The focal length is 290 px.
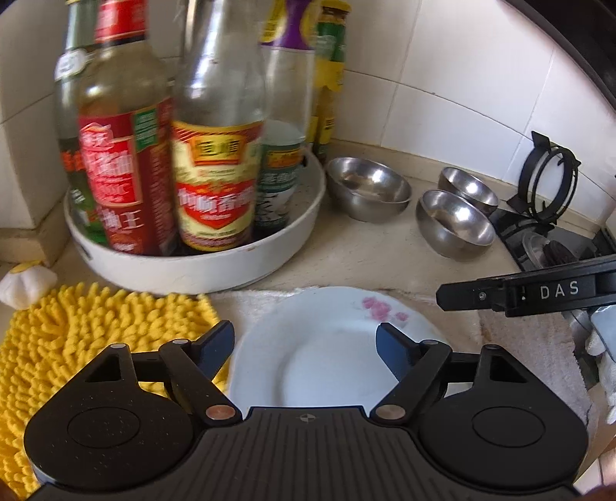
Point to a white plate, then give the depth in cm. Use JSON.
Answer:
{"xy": [327, 347], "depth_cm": 21.4}

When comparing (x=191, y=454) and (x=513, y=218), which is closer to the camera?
(x=191, y=454)

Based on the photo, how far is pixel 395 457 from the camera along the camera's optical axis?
45 mm

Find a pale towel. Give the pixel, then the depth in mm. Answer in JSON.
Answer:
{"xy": [531, 339], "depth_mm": 262}

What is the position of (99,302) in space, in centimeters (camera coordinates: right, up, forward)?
(-17.2, -3.5, 19.1)

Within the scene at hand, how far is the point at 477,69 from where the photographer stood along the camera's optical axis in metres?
0.363

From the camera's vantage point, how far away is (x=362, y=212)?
0.330 metres

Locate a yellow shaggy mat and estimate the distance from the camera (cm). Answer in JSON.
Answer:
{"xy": [77, 339], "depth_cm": 16.7}

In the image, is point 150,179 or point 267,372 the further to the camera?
point 267,372

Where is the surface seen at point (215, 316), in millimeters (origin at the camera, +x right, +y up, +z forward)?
(-71, -43, 211)

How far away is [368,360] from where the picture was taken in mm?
213

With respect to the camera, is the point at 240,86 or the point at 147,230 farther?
the point at 147,230

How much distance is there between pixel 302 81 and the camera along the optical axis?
193 mm

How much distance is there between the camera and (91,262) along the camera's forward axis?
0.208 meters

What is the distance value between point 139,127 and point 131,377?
134mm

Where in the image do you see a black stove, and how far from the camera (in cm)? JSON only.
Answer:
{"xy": [546, 231], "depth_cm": 50.0}

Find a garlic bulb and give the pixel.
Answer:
[22, 285]

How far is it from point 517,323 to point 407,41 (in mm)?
439

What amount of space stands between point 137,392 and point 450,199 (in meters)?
0.415

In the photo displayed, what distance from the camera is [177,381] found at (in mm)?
71

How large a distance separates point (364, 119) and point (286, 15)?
1.046 feet

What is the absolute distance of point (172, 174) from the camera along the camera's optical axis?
0.584 feet

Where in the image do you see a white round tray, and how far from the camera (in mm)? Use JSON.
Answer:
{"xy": [200, 266], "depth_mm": 206}
